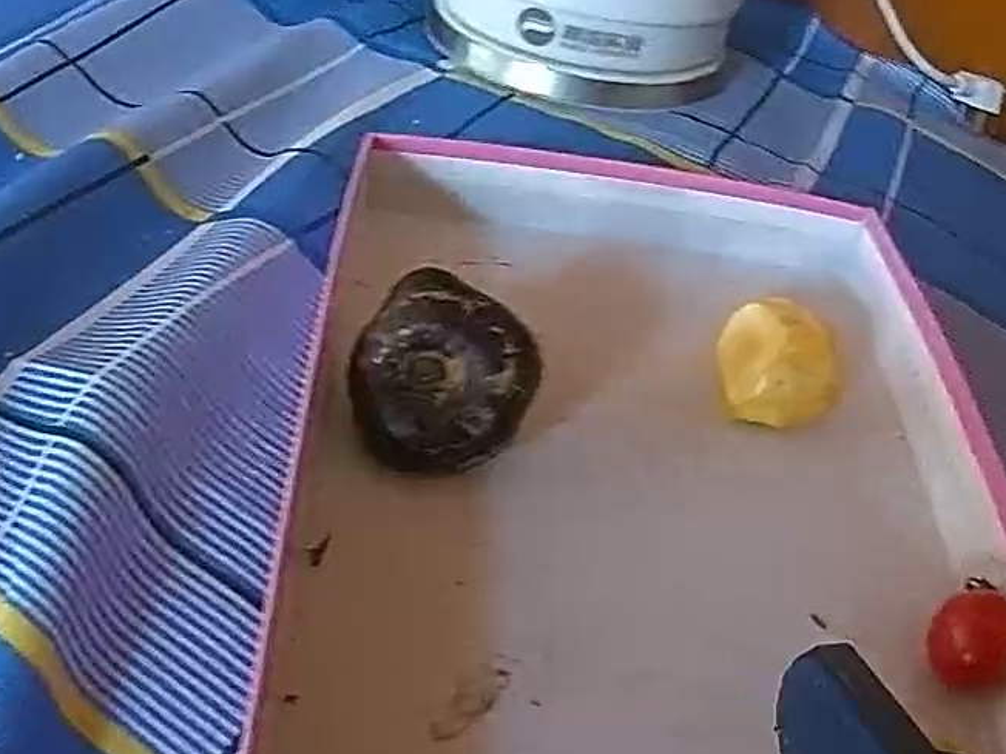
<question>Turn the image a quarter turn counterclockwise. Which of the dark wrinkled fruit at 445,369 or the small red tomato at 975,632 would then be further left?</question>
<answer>The dark wrinkled fruit.</answer>
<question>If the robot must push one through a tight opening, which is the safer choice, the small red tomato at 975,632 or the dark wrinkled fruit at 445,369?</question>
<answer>The small red tomato.</answer>
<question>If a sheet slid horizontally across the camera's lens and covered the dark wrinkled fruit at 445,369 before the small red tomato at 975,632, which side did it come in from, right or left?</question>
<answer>Left.</answer>
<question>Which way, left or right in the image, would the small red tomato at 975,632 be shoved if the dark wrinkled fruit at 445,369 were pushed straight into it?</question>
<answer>Right.</answer>
